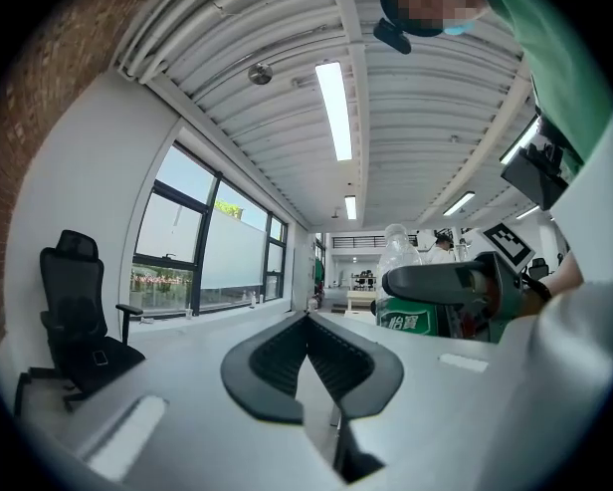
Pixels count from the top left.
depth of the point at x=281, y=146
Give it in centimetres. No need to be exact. 195 cm
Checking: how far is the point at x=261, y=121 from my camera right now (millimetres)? 1492 mm
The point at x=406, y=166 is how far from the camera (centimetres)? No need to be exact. 209 cm
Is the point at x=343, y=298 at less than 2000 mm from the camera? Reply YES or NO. NO
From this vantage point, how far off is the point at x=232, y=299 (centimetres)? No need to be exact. 246 cm
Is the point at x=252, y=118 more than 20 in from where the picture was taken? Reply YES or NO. YES
